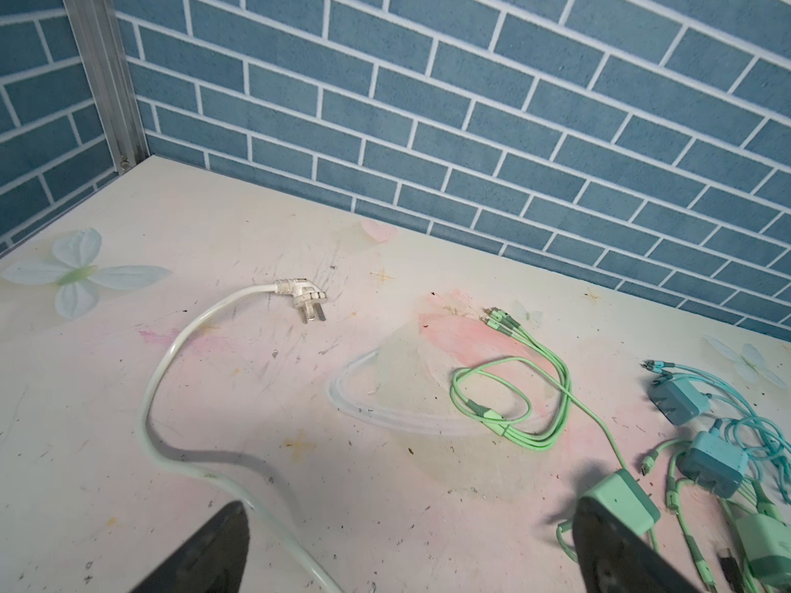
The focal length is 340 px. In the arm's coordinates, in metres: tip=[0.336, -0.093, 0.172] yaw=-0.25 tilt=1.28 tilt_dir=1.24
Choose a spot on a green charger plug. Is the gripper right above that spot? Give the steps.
Green charger plug: pixel (783, 562)
Going straight down, the gripper lands: below the image
Error right in the image: about 0.351 m
Error up in the image: about 0.035 m
Image right, in the arm's axes = (cos(yaw), sin(yaw)) = (cos(-0.25), sin(-0.25)) = (0.969, -0.247)
Image up, in the arm's axes = (-sin(yaw), cos(yaw)) = (0.247, 0.969)
Move = error right * image right + error up * image up = 0.351 * (0.969, -0.247) + 0.035 * (0.247, 0.969) = (0.349, -0.053) m
Target = tip + move = (0.336, -0.093) + (0.349, -0.053) = (0.685, -0.146) m
Distance to move = sqrt(0.349^2 + (-0.053)^2) = 0.353 m
Lined up (within 0.02 m)? 0.353 >= 0.02, so no
